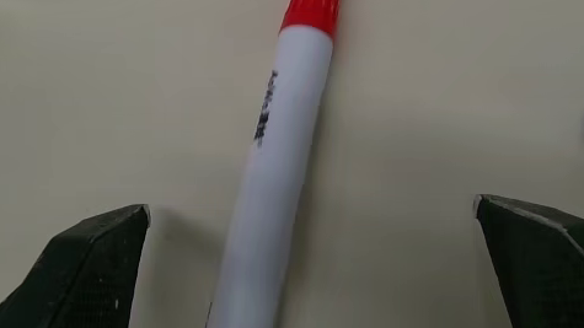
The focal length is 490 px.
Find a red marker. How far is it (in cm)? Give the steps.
Position in the image: (267, 194)
Edge pixels: (239, 189), (298, 202)
Size in pixels = √((298 - 239)² + (202 - 189)²) = 60 px
Actual size ≈ 1.4 cm
Distance from the camera = focal length × actual size / size in pixels = 490 × 1.4 / 60 = 11.4 cm
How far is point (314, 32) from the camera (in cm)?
11.7
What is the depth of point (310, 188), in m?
0.119
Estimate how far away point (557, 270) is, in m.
0.072
